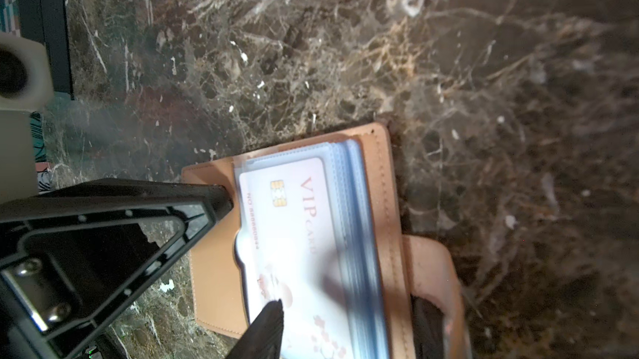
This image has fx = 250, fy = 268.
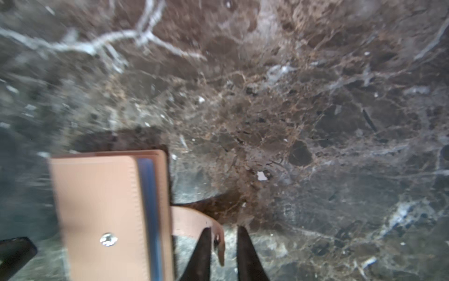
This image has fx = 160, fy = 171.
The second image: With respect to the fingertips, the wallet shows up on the left side of the frame.
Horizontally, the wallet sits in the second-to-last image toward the right.
